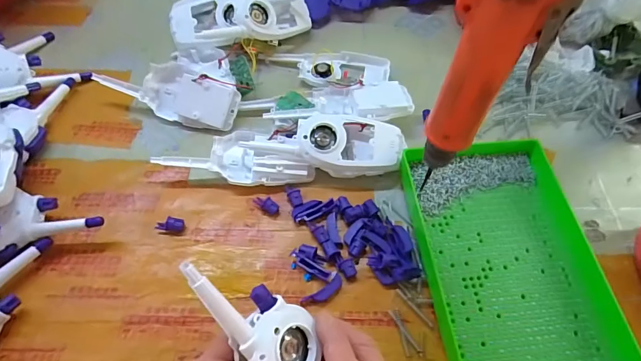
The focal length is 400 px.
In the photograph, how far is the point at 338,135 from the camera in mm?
409

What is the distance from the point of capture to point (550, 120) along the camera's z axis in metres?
0.468

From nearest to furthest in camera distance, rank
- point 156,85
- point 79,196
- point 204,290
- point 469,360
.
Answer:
point 204,290, point 469,360, point 79,196, point 156,85

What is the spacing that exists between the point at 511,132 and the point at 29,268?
52.4 cm

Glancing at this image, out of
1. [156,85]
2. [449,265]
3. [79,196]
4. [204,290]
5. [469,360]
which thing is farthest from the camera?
[156,85]

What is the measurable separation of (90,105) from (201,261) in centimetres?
25.6

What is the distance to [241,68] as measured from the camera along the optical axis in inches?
18.17

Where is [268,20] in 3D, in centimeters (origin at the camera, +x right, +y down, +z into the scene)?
(-6.4, -19.8, 49.1)

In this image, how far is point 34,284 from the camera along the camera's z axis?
1.185ft

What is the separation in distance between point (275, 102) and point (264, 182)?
107 mm

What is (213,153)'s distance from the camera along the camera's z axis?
16.46 inches

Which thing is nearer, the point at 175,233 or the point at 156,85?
the point at 175,233

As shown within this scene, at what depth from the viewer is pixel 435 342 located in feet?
1.130

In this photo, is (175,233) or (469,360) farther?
(175,233)

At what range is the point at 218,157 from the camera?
420mm

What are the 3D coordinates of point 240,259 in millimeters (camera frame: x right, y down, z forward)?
(-76, 76, 378)

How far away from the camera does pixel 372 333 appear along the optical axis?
1.142 feet

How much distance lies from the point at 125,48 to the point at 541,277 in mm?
561

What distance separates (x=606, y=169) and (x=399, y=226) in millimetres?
264

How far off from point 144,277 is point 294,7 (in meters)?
0.370

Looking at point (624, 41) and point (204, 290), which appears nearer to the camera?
point (204, 290)

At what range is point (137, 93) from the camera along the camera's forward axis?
0.456 meters

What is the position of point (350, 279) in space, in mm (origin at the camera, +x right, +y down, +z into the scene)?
(28, 92, 372)
